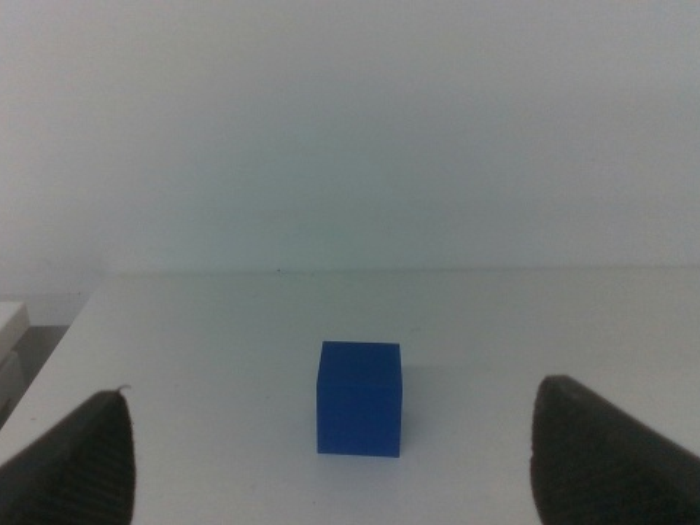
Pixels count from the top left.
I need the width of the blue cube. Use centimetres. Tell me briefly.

About 4.9cm.

